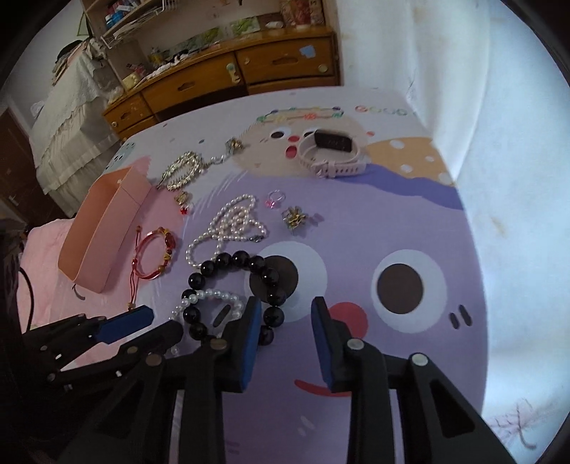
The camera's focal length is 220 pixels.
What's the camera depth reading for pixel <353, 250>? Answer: ~17 centimeters
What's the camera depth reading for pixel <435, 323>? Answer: ~13 centimeters
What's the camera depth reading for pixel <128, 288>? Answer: ~20 centimeters
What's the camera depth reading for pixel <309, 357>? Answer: ~14 centimeters
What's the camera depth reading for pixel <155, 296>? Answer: ~19 centimeters
